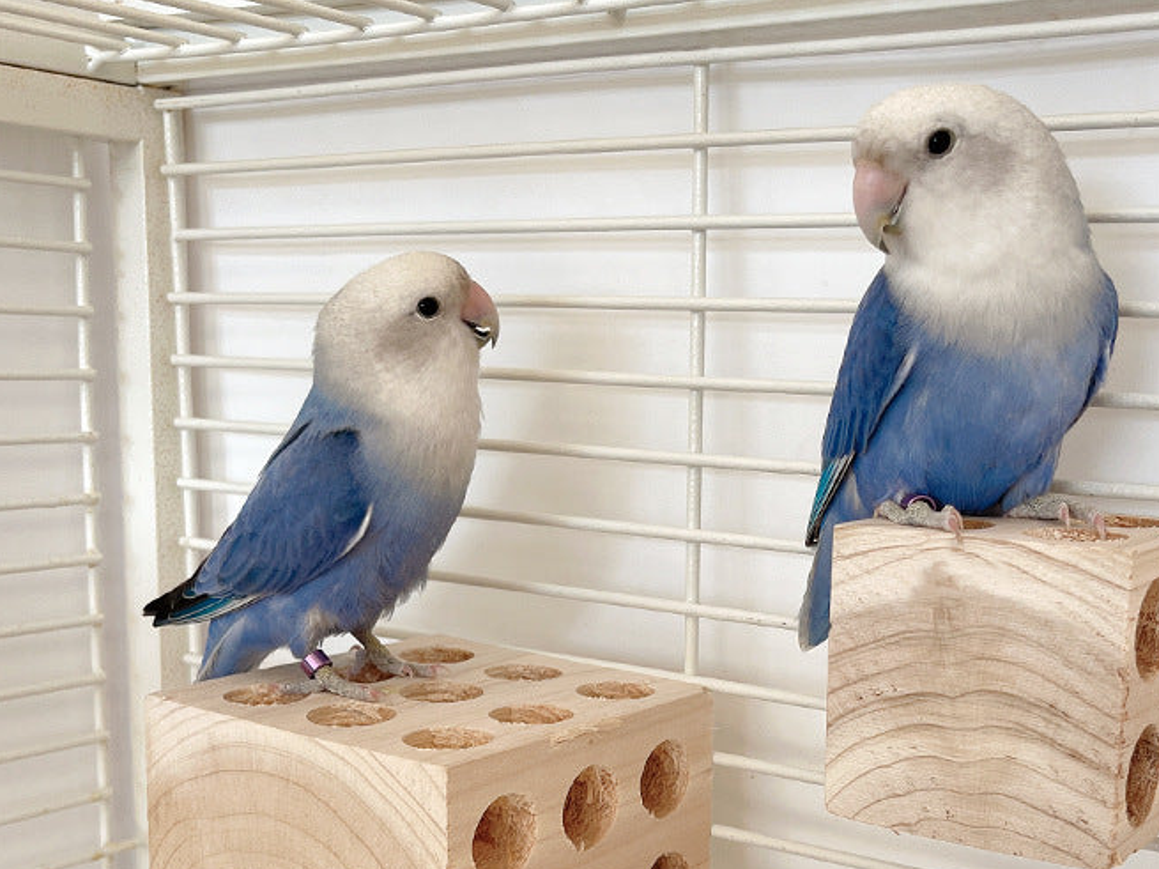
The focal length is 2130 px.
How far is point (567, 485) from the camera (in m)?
0.652
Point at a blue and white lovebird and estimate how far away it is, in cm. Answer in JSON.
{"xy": [959, 324], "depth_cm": 48.8}
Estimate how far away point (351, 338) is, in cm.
55.0
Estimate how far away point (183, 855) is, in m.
0.552
